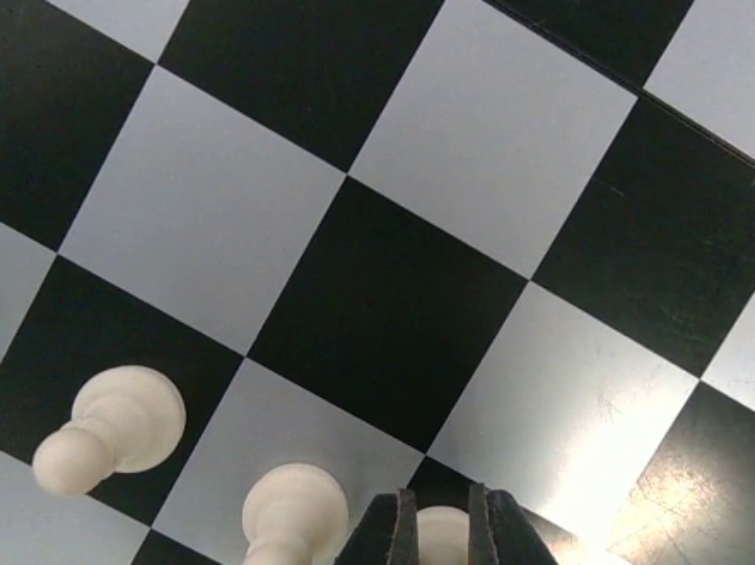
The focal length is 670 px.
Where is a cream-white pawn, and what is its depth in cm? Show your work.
Pixel: (128, 417)
Endpoints: (34, 455), (181, 399)
Size in the image = √((181 - 34)² + (455 - 399)²) = 157 px
Real size ≈ 2.2 cm
Depth = focal length · real size / size in the image = 670 · 2.2 / 157 = 9.4 cm
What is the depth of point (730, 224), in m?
0.102
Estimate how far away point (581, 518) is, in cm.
10.7
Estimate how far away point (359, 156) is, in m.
0.099
